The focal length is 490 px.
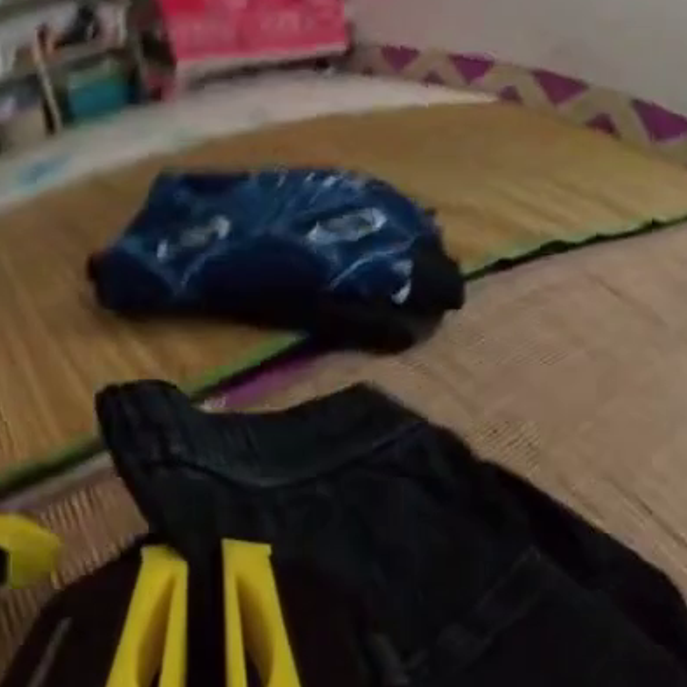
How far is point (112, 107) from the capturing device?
8.045ft

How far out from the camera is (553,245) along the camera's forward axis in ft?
2.551

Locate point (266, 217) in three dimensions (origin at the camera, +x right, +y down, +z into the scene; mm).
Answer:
(-83, -149, 593)

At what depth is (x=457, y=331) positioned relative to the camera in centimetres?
55.6

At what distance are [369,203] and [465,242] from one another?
18.5 cm

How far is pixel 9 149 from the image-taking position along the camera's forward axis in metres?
2.140

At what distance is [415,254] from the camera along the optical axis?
1.839 feet

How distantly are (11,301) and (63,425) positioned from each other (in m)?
0.358

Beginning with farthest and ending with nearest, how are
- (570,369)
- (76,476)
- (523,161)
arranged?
(523,161)
(570,369)
(76,476)

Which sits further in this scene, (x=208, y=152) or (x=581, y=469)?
(x=208, y=152)

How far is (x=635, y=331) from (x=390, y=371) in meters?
0.347

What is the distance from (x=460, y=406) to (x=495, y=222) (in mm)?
470

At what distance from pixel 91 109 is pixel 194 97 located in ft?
1.838

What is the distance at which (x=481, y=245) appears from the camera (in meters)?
0.742

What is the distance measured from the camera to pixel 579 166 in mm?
1254

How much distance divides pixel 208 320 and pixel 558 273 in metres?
0.477

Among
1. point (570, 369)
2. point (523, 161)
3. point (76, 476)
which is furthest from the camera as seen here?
point (523, 161)

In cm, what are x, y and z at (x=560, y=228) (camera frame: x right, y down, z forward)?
(36.4, -21.3, 84.3)

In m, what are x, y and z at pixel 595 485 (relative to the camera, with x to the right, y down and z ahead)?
(0.215, 0.099, 0.392)

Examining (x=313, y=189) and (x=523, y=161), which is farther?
(x=523, y=161)

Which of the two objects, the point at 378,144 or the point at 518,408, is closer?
the point at 518,408

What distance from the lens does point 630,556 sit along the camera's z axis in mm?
331

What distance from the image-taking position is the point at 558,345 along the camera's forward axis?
55.3 cm
